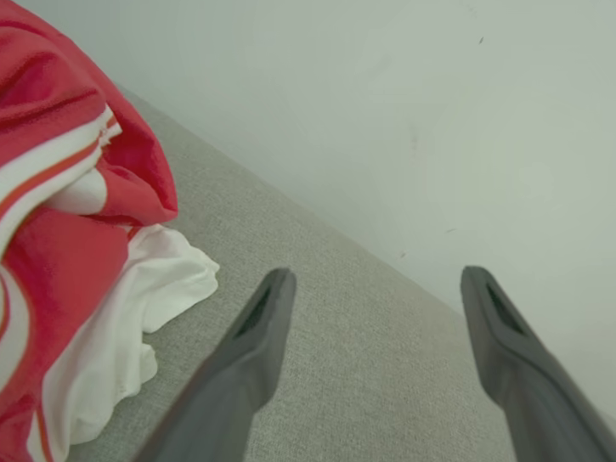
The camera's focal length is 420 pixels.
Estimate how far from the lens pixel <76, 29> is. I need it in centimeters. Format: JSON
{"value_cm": 57.1}
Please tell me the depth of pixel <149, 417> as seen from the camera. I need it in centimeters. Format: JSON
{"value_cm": 18.6}
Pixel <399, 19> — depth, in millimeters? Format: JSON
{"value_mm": 514}
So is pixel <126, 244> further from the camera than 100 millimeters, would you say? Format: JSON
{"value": true}
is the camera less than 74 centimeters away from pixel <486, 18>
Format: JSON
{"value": true}
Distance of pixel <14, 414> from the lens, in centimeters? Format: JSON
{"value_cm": 13.8}
